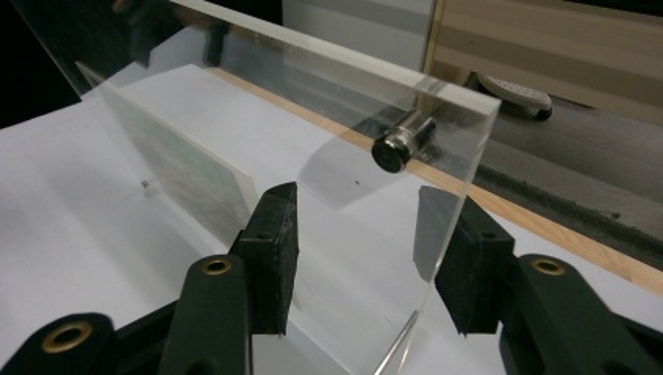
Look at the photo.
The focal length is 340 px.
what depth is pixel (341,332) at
26.7 cm
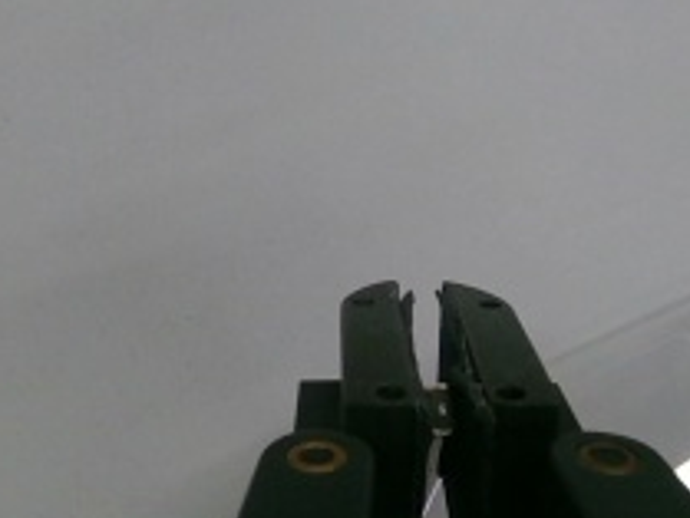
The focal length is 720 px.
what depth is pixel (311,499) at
6.6 cm
